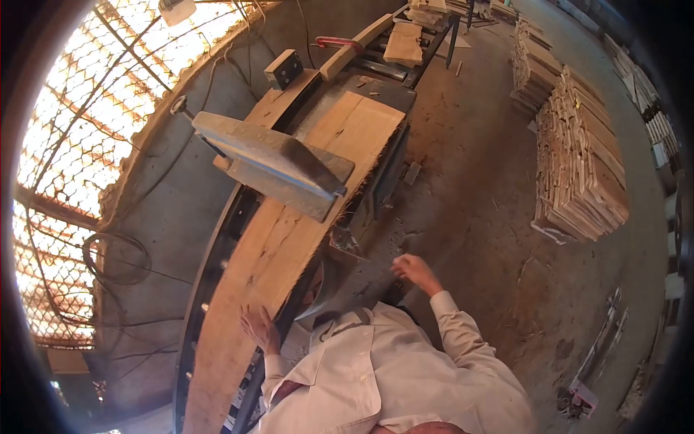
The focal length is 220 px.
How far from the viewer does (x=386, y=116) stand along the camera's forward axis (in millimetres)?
725

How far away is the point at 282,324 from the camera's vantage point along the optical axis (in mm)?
639

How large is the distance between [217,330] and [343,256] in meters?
0.90

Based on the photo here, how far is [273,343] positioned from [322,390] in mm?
367

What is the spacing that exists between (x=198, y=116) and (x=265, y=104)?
1.640 feet

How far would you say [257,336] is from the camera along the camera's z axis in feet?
1.72

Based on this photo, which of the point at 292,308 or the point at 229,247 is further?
the point at 229,247

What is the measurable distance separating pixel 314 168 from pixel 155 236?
42.16 inches

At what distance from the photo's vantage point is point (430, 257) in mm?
1548

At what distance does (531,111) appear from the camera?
1597mm

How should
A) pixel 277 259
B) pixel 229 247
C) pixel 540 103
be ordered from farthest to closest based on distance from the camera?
pixel 540 103 → pixel 229 247 → pixel 277 259

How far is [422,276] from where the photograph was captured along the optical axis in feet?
1.94

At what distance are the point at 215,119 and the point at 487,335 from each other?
1992mm

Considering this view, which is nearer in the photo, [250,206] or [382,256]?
[250,206]

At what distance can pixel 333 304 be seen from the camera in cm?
147.4

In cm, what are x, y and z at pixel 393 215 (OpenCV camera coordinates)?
(29.9, -9.5, 165.1)

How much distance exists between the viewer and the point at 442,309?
0.51m

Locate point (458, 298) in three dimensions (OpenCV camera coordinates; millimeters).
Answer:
(793, 532, 1488)

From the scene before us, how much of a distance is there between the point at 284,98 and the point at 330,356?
102.1 cm

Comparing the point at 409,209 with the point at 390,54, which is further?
the point at 409,209

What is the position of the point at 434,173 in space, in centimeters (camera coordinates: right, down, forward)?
(63.9, -43.3, 164.7)

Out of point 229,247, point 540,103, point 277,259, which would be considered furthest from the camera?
point 540,103

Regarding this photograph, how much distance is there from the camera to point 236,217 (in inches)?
31.28
